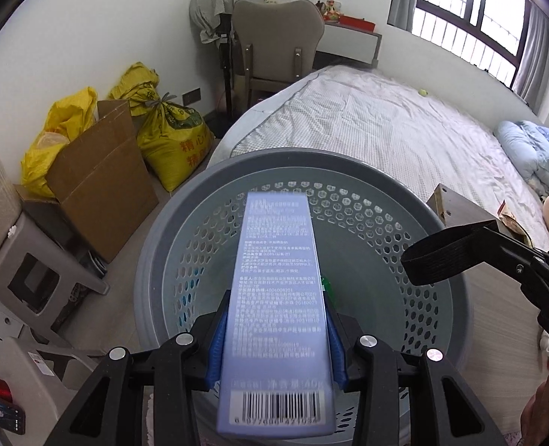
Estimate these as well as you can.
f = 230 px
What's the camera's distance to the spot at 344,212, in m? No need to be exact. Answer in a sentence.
The distance between the lens and the spot at 344,212 is 0.26 meters.
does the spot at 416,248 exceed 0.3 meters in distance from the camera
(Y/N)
N.
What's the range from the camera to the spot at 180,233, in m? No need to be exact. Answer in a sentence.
The spot at 180,233 is at a depth of 0.17 meters.
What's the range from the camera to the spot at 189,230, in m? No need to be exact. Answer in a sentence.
From where the picture was taken, the spot at 189,230 is about 0.18 meters away.
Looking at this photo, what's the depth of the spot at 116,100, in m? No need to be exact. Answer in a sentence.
The scene depth at the spot at 116,100 is 0.64 meters.
